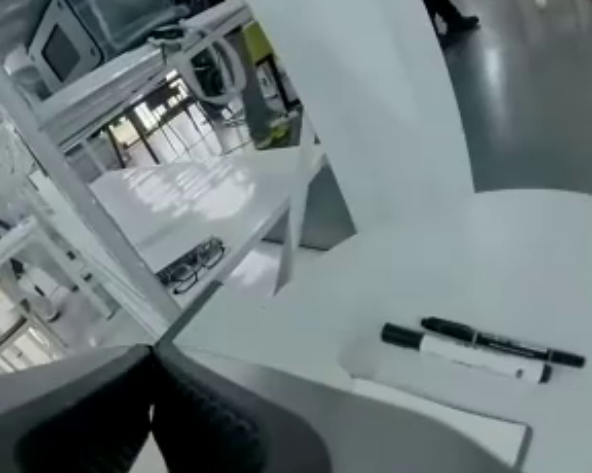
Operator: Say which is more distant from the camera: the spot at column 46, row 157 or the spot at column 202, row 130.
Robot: The spot at column 202, row 130.
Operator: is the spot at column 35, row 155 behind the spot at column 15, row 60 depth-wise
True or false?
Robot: False.
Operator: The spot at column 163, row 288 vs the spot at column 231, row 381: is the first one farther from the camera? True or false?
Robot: True.
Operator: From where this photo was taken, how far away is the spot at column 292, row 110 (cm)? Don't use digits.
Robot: Two hundred thirty-eight centimetres.
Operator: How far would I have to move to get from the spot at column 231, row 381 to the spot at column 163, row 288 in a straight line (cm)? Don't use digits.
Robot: Forty-one centimetres.
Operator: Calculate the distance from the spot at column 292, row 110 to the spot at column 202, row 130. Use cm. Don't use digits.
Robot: One hundred twenty-three centimetres.
